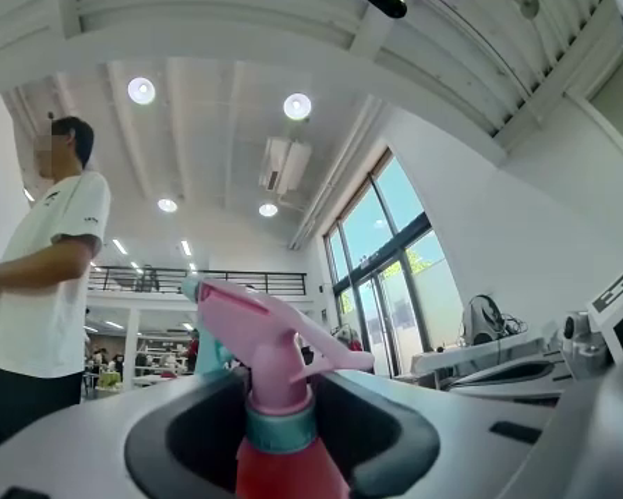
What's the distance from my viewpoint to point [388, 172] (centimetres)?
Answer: 423.6cm
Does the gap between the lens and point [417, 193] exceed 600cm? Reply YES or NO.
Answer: NO
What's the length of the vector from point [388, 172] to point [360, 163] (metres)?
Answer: 0.650m
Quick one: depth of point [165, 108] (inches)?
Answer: 149.7in
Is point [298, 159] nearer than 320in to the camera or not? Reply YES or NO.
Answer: YES
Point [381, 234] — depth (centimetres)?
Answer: 436.9cm
